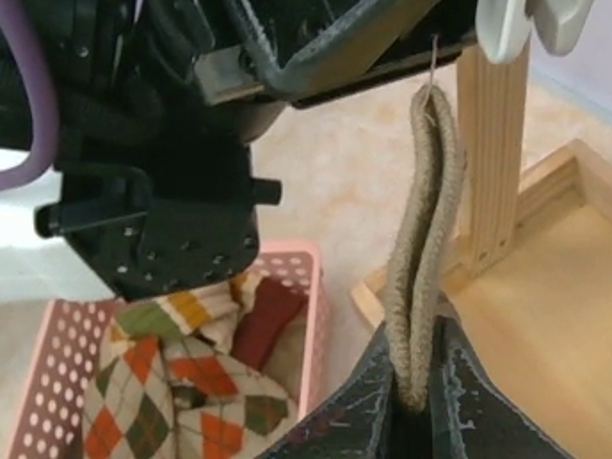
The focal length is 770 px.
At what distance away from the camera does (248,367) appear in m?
0.59

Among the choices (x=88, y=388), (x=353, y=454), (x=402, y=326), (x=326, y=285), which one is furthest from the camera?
(x=326, y=285)

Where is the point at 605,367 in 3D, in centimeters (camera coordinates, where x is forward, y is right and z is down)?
(56.5, 23.1, 10.7)

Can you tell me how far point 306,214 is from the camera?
718 millimetres

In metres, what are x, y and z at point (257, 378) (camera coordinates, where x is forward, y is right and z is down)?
(0.585, -0.033, 0.110)

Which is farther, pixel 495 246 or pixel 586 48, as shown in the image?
pixel 586 48

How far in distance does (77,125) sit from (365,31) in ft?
0.46

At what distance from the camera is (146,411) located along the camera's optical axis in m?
0.58

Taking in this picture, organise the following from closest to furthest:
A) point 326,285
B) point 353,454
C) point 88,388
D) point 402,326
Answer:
point 353,454 < point 402,326 < point 88,388 < point 326,285

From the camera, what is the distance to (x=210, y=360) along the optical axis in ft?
1.92

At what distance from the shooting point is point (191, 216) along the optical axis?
0.29 meters

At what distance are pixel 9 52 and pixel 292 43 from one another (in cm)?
11.0

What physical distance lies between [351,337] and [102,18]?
0.44 meters

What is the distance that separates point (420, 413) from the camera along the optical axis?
10.2 centimetres

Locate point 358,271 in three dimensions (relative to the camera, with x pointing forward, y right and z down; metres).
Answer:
(0.672, 0.048, 0.036)

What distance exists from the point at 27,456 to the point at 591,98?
56.6 cm

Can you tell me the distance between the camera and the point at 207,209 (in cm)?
28.4

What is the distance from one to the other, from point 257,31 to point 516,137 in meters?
0.40

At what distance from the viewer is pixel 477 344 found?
603mm

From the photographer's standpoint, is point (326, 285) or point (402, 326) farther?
point (326, 285)

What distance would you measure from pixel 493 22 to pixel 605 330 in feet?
1.64

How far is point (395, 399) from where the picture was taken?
10.3 cm
